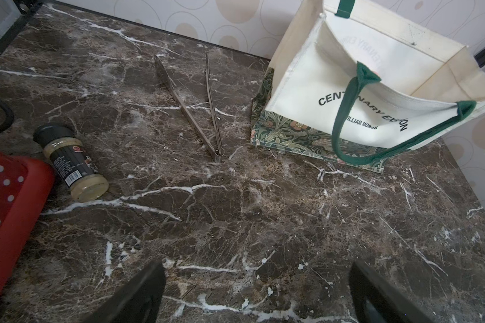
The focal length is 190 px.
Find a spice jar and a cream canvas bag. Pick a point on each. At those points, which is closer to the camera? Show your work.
Spice jar: at (70, 162), depth ≈ 24.7 cm
Cream canvas bag: at (316, 82), depth ≈ 28.4 cm
Depths: 24.7 < 28.4
Closer: spice jar
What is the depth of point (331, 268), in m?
0.33
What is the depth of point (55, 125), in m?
0.26
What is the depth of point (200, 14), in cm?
47.3
